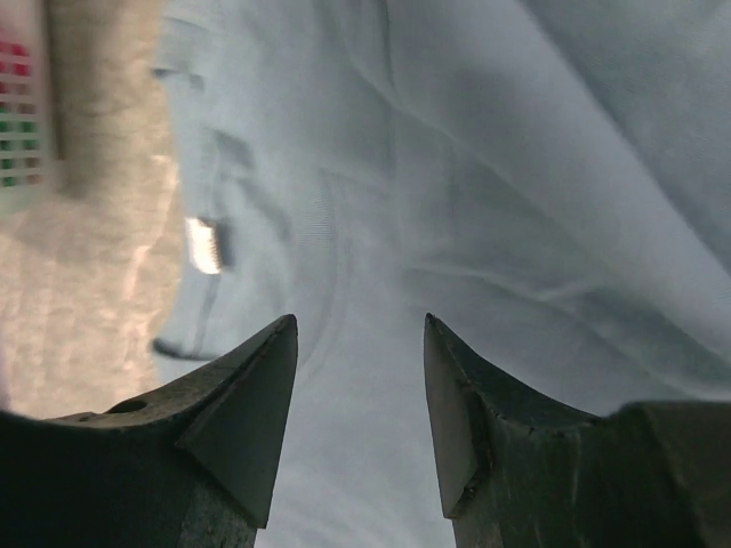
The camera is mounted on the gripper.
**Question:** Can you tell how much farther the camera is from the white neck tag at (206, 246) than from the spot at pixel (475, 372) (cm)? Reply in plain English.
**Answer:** Relative to the spot at pixel (475, 372), the white neck tag at (206, 246) is further back by 12.5 centimeters.

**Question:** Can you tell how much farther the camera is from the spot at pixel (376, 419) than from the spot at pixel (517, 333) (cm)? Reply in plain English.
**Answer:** Relative to the spot at pixel (517, 333), the spot at pixel (376, 419) is further back by 4.2 centimeters.

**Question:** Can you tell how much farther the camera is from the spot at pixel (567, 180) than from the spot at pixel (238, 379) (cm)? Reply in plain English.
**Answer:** Relative to the spot at pixel (238, 379), the spot at pixel (567, 180) is further back by 4.7 centimeters.

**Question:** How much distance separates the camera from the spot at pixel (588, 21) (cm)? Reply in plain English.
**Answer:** The spot at pixel (588, 21) is at a depth of 12.6 centimeters.

